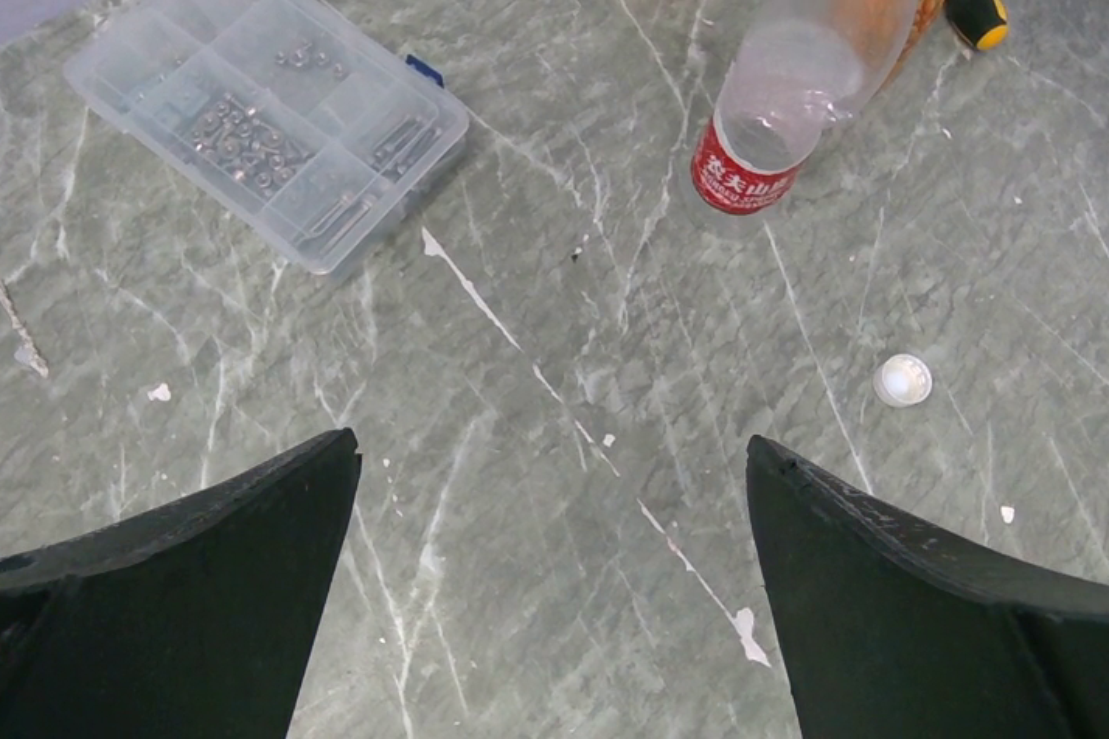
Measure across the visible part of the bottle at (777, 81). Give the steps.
Physical size ≈ 6.0 cm
Endpoints: (734, 60), (851, 119)
Apparent size = √((851 - 734)² + (119 - 60)²) = 131 px
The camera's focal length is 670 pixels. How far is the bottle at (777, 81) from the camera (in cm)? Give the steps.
Depth = focal length · physical size / apparent size = 670 · 6.0 / 131 = 30.7 cm
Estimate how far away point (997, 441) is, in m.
0.412
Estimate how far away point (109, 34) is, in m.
0.393
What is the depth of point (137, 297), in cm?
39.7
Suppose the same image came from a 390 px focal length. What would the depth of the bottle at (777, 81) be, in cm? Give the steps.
Depth = focal length · physical size / apparent size = 390 · 6.0 / 131 = 17.9 cm
